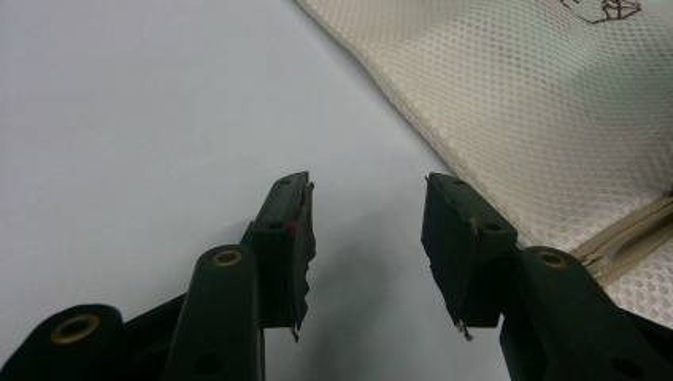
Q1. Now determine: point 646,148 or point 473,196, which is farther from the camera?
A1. point 646,148

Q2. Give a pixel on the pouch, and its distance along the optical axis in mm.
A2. 557,96, 169 mm

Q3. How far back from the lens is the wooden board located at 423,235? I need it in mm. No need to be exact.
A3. No wooden board in this image.

